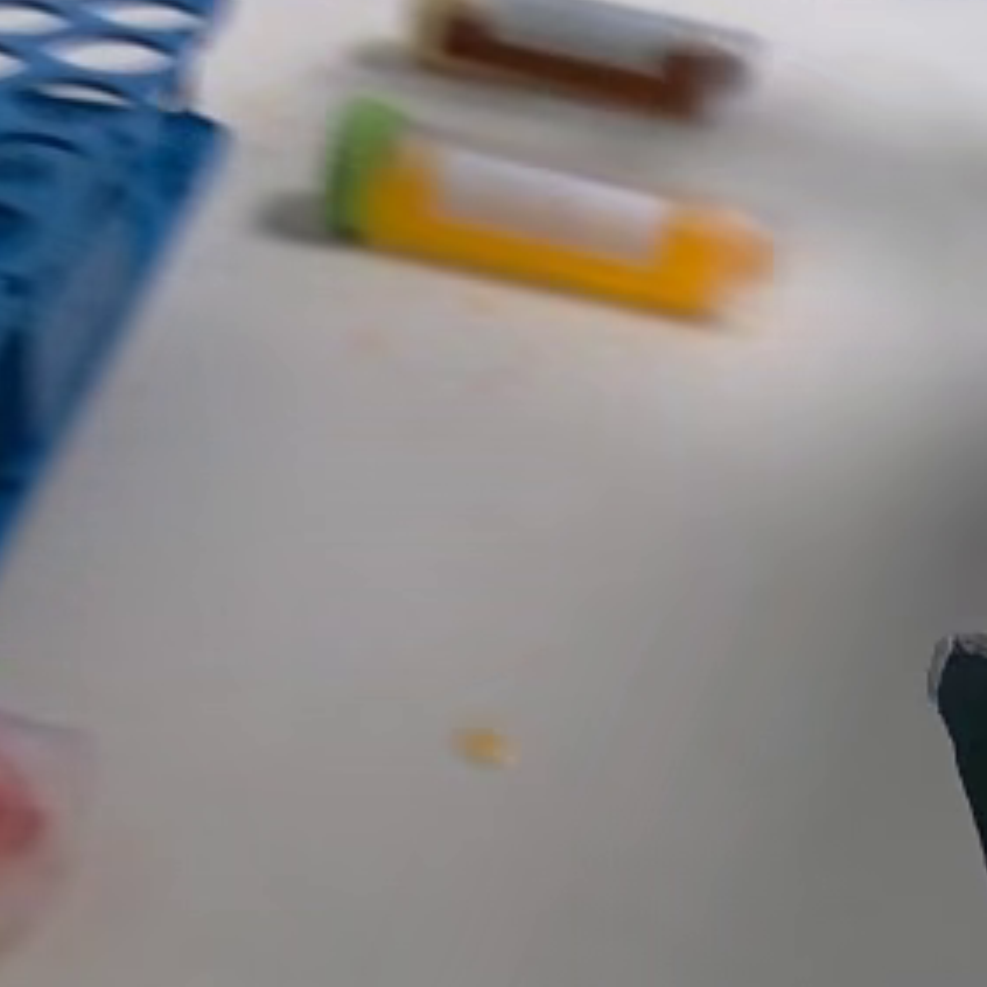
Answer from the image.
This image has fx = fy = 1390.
1. In this picture, how far from the camera is the yellow tube seen at (414, 194) in centimetres? Leave out the unit.
34.7
2. How long would the yellow tube seen at (414, 194) be if I held it up to a ruler in centimetres? Leave out the unit.
10.5
3. I'm about to grab the yellow tube seen at (414, 194). How wide is it in centimetres? Leave out the unit.
2.7
